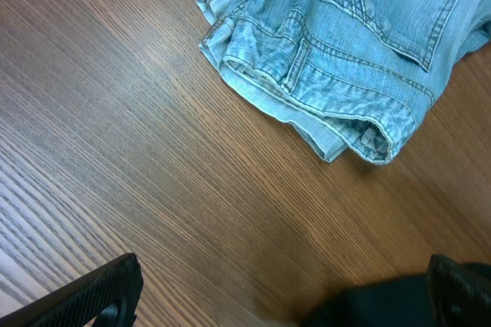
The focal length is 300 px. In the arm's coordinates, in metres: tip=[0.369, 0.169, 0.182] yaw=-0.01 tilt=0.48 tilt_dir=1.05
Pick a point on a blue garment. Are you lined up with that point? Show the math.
Blue garment: at (338, 64)
Spot straight below the gripper: (234, 191)
Offset right in the picture ~ 0.092 m
Offset up in the picture ~ 0.120 m
Picture right, in the arm's axes = (cos(yaw), sin(yaw)) = (cos(-0.01), sin(-0.01)) = (1.000, -0.010)
Picture up, in the arm's axes = (-sin(yaw), cos(yaw)) = (0.010, 1.000)
Move = offset right * picture right + offset up * picture up = 0.092 * (1.000, -0.010) + 0.120 * (0.010, 1.000) = (0.093, 0.119) m
New position = tip + move = (0.369, 0.169) + (0.093, 0.119) = (0.462, 0.288) m
Length of the move = sqrt(0.093**2 + 0.119**2) = 0.151 m
Lined up (within 0.02 m)? 0.151 >= 0.02, so no
